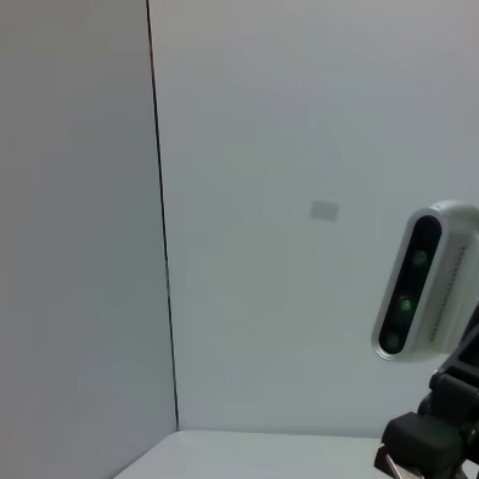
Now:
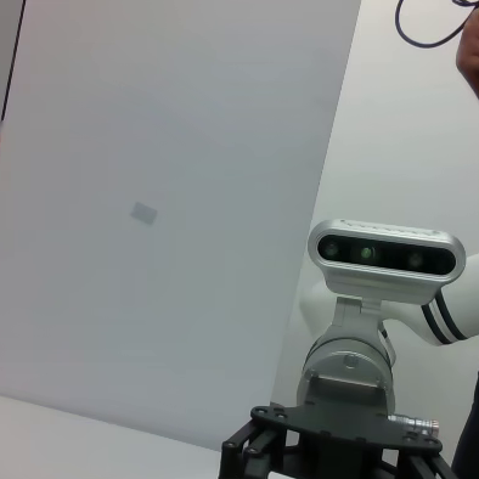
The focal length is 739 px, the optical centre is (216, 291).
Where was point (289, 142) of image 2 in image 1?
[466, 87]
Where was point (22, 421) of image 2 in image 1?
[259, 454]
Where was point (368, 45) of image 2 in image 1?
out of view
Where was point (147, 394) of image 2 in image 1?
[377, 398]
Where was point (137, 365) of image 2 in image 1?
[358, 369]
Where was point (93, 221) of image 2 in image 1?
[272, 234]
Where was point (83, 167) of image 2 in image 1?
[248, 181]
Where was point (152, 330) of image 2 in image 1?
[364, 329]
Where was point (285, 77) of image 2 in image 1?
[442, 18]
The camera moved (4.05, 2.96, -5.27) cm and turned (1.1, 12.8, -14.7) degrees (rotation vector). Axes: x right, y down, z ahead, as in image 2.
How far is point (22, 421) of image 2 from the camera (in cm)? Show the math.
Match in image 1: (259, 454)
Lens distortion: small
Without the rotation = (259, 454) rotated by (-1.1, -12.8, 14.7) degrees = (48, 456)
Shift in y = 456 - 421 = 35 px
Pixels from centre = 456 - 291 = 165 px
Depth = (focal length × move down - pixels from centre × move ahead) / shift = (739 × 2.96 - 165 × (-5.27)) / 35 = (2187.44 - (-869.55)) / 35 = 3056.99 / 35 = 87.3 cm
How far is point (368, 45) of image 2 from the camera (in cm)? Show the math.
Match in image 1: out of view, so can't triangulate
Estimated depth ≈ 179.8 cm
